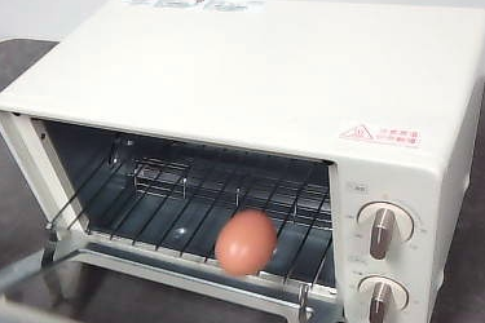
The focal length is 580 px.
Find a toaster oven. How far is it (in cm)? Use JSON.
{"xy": [180, 113], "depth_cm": 42.1}
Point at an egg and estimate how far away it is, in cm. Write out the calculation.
Location: (246, 242)
Edges: (222, 267), (270, 220)
Size in pixels = sqrt((270 - 222)**2 + (267 - 220)**2) = 67 px
Real size ~ 5.6 cm
Depth = focal length * real size / size in pixels = 580 * 5.6 / 67 = 48.5 cm
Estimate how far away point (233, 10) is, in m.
0.525
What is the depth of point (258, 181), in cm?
61.2
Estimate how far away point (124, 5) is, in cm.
56.6
